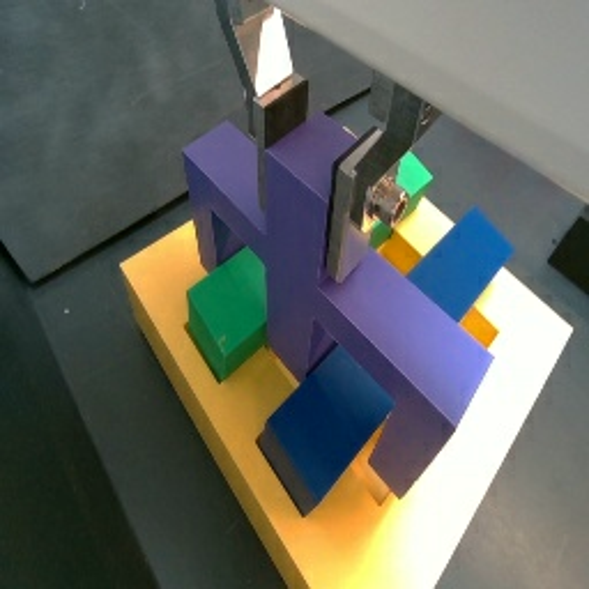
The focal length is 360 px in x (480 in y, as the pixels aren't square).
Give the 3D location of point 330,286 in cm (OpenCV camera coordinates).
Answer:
(1.7, -0.3, 14.6)

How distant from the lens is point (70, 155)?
297mm

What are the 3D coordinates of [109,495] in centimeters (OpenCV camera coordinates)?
(-10.8, 9.1, 21.7)

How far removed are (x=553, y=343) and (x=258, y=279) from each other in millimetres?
207

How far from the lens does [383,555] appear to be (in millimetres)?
175

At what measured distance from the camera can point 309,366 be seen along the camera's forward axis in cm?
18.7

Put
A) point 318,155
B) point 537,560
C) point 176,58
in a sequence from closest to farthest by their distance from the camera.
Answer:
point 318,155
point 537,560
point 176,58

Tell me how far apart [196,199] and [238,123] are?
0.21 metres

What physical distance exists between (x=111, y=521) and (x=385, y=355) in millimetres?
174

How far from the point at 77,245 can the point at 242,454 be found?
213mm

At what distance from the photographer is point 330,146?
0.438 feet

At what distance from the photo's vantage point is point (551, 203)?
1.374 feet

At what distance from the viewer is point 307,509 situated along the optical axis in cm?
17.0

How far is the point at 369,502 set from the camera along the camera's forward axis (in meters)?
0.19

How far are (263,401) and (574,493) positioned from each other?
0.23 m

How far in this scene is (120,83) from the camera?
0.32 meters

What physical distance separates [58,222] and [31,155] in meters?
0.04

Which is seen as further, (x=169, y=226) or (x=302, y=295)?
(x=169, y=226)

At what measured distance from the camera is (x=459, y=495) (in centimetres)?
19.3

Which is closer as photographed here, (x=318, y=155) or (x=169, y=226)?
(x=318, y=155)

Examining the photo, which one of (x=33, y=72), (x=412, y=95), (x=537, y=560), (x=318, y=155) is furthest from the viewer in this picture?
(x=33, y=72)

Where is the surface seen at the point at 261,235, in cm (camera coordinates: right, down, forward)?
(-1.2, -2.0, 16.0)

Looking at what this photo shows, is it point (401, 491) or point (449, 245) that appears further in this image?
point (449, 245)
